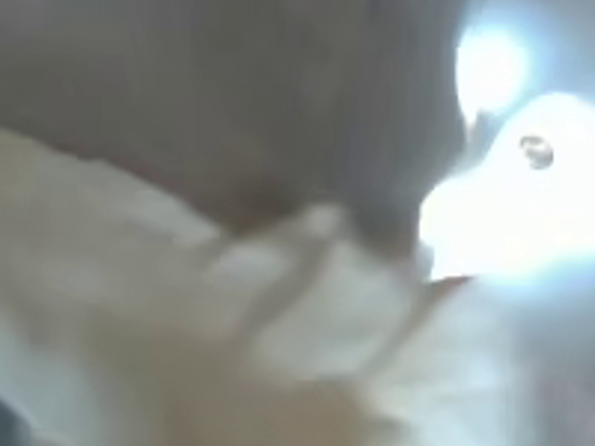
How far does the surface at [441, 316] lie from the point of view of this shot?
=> Close to 21.5 cm.
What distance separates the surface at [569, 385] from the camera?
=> 21.7 cm.
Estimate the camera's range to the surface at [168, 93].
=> About 21.2 cm from the camera.
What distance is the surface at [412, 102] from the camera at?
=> Its depth is about 21.1 cm.
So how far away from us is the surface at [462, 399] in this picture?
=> The surface at [462, 399] sits about 21.5 cm away.
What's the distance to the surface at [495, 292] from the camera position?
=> I'd say 21.5 cm.
